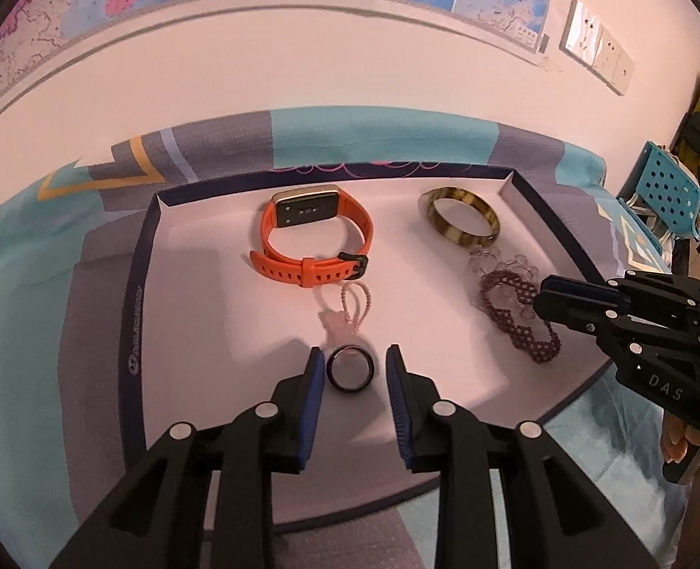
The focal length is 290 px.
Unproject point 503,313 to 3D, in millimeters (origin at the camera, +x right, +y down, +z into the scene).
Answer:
(94, 18, 160)

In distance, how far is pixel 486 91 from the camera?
24.5cm

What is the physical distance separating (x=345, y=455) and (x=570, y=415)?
5.52 inches

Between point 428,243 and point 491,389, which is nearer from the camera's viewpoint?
point 491,389

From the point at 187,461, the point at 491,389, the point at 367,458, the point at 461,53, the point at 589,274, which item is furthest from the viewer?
the point at 461,53

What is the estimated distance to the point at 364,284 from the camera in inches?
6.40

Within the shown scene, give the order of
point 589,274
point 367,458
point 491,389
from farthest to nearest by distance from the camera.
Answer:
point 589,274, point 491,389, point 367,458

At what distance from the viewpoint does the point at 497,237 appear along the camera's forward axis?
19.8 centimetres

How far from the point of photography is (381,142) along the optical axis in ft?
0.807

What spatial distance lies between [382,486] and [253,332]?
96 mm

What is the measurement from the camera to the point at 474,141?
275mm

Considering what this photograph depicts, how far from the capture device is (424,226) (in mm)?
199

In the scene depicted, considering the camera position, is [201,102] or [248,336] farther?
[201,102]

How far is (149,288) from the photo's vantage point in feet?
0.422

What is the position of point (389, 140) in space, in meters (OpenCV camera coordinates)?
(0.037, -0.136, 0.248)

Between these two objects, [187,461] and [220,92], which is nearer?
[187,461]

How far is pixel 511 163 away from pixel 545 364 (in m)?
0.285

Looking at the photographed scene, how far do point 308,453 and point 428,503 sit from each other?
74mm

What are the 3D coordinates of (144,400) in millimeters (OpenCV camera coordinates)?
(-89, 50, 94)

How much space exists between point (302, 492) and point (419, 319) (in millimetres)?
107

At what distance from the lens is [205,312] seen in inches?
5.48

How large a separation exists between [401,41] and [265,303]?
9.67 inches

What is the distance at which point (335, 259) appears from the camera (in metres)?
0.149
